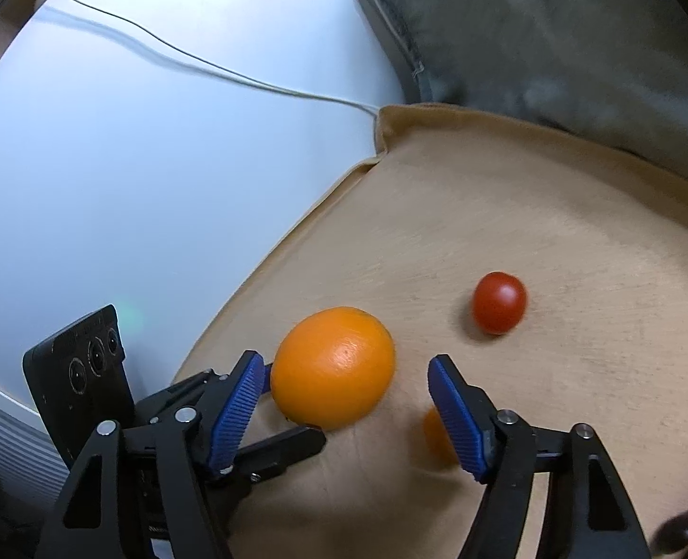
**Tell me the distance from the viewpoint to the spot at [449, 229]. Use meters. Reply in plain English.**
Looking through the camera, the spot at [449, 229] is about 0.193 meters away.

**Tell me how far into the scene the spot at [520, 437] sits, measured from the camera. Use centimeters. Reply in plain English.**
The z-distance from the camera to the spot at [520, 437] is 6.0 centimeters.

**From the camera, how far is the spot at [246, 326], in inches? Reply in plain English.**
The spot at [246, 326] appears at a camera distance of 10.1 inches.

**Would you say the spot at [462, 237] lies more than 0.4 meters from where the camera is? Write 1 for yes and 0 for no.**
0

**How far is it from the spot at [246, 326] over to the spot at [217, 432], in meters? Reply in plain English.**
The 3D distance between the spot at [246, 326] and the spot at [217, 432] comes to 0.196 meters.

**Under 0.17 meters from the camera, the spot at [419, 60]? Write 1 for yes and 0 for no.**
0

